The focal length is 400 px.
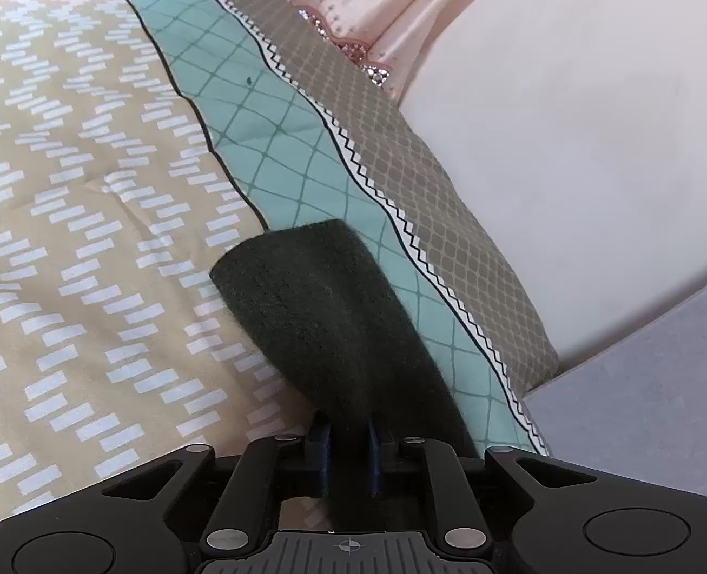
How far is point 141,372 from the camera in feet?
0.415

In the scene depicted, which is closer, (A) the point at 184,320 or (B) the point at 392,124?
(A) the point at 184,320

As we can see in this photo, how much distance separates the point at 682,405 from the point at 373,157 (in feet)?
0.916

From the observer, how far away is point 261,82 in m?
0.236

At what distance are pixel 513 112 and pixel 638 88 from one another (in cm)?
11.0

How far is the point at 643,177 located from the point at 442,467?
283mm

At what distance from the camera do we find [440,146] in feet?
1.125

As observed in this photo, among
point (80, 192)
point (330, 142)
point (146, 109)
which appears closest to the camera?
point (80, 192)

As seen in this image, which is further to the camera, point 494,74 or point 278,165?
point 494,74

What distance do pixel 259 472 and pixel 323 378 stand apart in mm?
69

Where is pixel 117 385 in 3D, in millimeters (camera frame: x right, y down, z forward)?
(-82, 33, 119)

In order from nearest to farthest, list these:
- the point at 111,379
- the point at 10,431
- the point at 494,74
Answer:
the point at 10,431 → the point at 111,379 → the point at 494,74

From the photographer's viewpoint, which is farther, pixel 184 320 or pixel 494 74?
pixel 494 74

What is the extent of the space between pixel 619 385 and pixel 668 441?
6.4 centimetres

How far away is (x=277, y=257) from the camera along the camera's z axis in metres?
0.163

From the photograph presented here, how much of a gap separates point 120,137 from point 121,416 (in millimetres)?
132

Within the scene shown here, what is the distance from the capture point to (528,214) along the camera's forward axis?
12.29 inches

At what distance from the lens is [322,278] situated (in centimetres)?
17.0

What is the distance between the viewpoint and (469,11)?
27.9 centimetres

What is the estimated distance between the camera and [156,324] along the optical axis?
5.42 inches

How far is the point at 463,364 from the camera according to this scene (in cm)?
22.5

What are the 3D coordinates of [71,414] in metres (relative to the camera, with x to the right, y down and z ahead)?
(-0.094, 0.040, 0.104)

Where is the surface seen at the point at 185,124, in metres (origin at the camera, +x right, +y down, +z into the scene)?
(-0.088, -0.089, 0.189)
